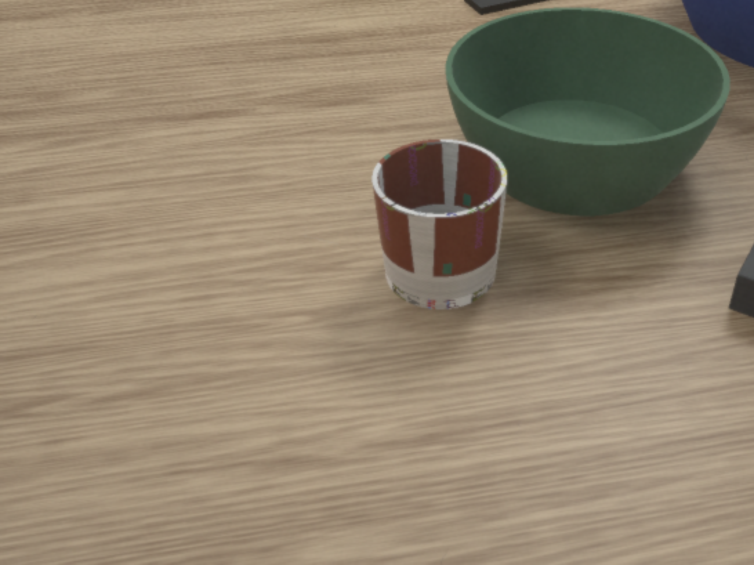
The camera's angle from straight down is 48 deg.
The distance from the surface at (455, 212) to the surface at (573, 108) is 128 millimetres.
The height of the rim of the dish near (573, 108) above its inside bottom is 48 millimetres.
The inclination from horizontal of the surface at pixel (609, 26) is 80 deg.
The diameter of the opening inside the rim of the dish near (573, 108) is 133 millimetres.
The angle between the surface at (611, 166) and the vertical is 14 deg.
